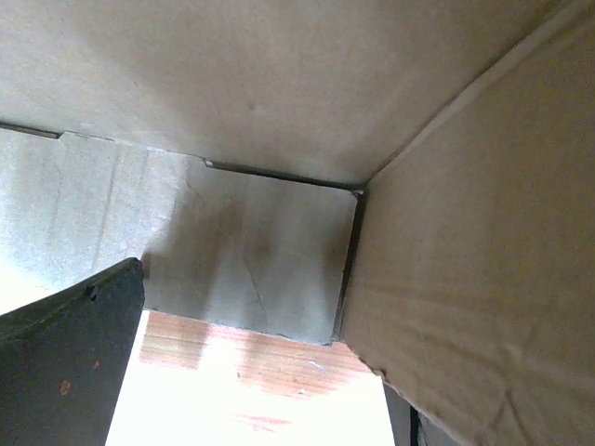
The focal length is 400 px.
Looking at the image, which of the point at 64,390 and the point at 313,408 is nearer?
the point at 64,390

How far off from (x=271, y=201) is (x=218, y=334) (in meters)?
0.06

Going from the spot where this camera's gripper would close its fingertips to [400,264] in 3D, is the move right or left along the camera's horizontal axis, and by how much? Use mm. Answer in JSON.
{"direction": "right", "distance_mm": 41}

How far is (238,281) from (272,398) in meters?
0.05

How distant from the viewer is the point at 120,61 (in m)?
0.08

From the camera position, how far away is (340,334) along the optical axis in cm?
14.4

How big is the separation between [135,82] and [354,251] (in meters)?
0.09

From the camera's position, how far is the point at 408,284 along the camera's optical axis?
0.299 ft

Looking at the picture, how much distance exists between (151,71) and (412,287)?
0.243 ft

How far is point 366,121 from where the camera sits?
0.09 metres

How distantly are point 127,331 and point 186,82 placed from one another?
0.09 metres

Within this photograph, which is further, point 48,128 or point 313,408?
point 313,408

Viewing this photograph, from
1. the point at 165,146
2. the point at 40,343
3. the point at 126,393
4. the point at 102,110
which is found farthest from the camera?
the point at 126,393

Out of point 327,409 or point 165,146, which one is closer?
point 165,146

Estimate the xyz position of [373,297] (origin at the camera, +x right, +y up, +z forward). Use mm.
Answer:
(21, -21, 114)

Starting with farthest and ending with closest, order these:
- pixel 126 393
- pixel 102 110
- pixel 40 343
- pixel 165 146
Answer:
pixel 126 393, pixel 165 146, pixel 102 110, pixel 40 343

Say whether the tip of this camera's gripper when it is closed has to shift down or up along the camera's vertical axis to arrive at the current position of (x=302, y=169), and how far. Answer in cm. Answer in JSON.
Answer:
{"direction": "up", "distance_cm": 3.5}

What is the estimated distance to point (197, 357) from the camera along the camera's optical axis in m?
0.16

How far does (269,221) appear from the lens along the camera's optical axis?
0.14 meters

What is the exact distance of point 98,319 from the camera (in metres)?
0.11

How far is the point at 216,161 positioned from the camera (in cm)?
14.0

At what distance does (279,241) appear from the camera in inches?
5.71

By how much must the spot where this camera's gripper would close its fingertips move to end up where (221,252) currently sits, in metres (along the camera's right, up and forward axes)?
(-0.011, 0.006, -0.002)

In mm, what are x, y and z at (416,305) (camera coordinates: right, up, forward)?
(25, -17, 86)

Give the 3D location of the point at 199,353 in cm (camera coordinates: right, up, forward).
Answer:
(-3.9, -5.2, 15.7)

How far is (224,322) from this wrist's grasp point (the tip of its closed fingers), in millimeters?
23

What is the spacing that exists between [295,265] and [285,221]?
0.02m
